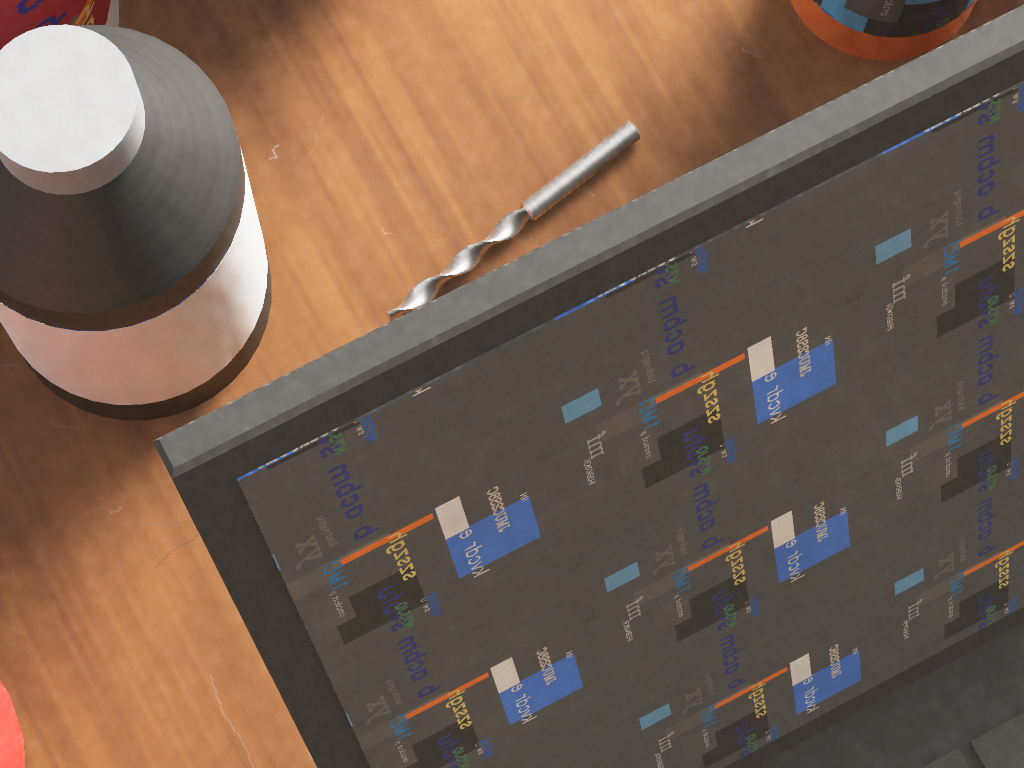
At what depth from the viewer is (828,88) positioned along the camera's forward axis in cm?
64.2

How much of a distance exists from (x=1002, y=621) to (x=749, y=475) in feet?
0.419

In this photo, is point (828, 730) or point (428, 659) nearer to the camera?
point (428, 659)

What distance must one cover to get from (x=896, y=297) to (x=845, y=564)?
8.5 cm

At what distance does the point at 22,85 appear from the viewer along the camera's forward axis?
1.652 ft

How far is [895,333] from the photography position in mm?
474

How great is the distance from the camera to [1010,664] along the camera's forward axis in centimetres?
59.4

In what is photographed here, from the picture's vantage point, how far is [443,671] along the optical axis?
48.9cm

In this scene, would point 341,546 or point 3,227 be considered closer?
point 341,546

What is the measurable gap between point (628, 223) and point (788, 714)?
18.8 centimetres

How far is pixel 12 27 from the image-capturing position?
0.581 m

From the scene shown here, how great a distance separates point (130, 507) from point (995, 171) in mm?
245

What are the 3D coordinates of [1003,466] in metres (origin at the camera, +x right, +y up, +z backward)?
(0.099, -0.017, -0.533)

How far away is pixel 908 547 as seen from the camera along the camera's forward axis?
1.772ft

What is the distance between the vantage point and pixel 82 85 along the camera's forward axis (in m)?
0.504

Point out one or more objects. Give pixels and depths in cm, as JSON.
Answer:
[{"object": "bottle", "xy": [125, 223], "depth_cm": 52.1}]

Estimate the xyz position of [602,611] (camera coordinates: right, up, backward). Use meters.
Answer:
(0.017, -0.043, -0.500)

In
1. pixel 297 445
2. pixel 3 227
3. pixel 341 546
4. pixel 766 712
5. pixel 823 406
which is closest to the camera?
pixel 297 445
